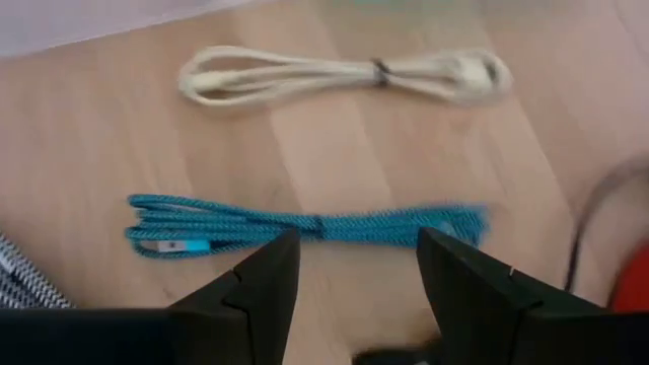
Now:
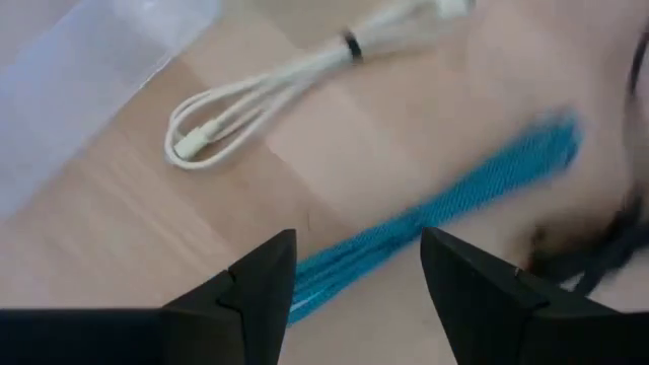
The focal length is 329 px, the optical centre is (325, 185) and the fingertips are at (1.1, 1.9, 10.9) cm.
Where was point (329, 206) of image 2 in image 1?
[298, 192]
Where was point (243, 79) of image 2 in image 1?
[278, 54]
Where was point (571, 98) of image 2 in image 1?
[533, 203]
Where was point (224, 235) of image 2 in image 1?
[191, 176]
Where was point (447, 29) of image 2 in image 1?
[465, 96]
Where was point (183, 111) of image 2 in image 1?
[213, 52]
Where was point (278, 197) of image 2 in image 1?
[257, 164]
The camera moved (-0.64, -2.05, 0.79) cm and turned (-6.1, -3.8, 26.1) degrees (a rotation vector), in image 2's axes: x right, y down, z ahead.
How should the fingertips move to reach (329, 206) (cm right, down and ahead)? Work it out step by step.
Same point in image 1: (298, 192)
Lens distortion: small
With the camera's turn undone = (298, 192) rotated by (6.1, 3.8, -26.1) degrees = (317, 164)
Shift in y = 164 - 206 = -42 px
Pixels from centre = 164 - 185 = -21 px
Depth = (focal length × move down - pixels from centre × move ahead) / shift = (329 × (-2.05) - (-21) × 0.79) / (-42) = (-674.45 - (-16.59)) / (-42) = -657.86 / (-42) = 15.7 cm
Right of the camera = (x - centre x) × depth / focal length = (329 - 325) × 15.7 / 329 = 0.2 cm
Down from the camera = (y - centre y) × depth / focal length = (206 - 185) × 15.7 / 329 = 1.0 cm
Offset = (right, down, depth) - fingertips = (0.2, 1.0, 15.7) - (1.1, 1.9, 10.9) = (-0.9, -0.9, 4.8) cm
Between the fingers? no
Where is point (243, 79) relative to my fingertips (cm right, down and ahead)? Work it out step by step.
Same point in image 1: (278, 54)
Lens distortion: small
With the camera's turn undone = (278, 54) rotated by (6.1, 3.8, -26.1) degrees = (235, 46)
Shift in y = 46 - 79 = -33 px
Pixels from centre = 46 - 185 = -139 px
Depth = (focal length × move down - pixels from centre × move ahead) / shift = (329 × (-2.05) - (-139) × 0.79) / (-33) = (-674.45 - (-109.81)) / (-33) = -564.64 / (-33) = 17.1 cm
Right of the camera = (x - centre x) × depth / focal length = (243 - 325) × 17.1 / 329 = -4.3 cm
Down from the camera = (y - centre y) × depth / focal length = (79 - 185) × 17.1 / 329 = -5.5 cm
Offset = (right, down, depth) - fingertips = (-4.3, -5.5, 17.1) - (1.1, 1.9, 10.9) = (-5.4, -7.4, 6.2) cm
Between the fingers? no
